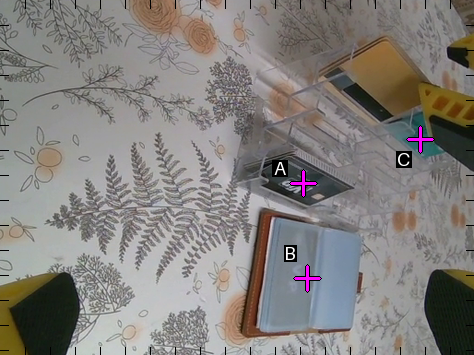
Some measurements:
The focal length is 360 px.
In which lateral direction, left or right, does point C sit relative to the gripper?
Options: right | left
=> right
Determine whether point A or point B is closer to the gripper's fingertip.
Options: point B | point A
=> point A
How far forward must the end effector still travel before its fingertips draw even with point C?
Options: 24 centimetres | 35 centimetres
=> 24 centimetres
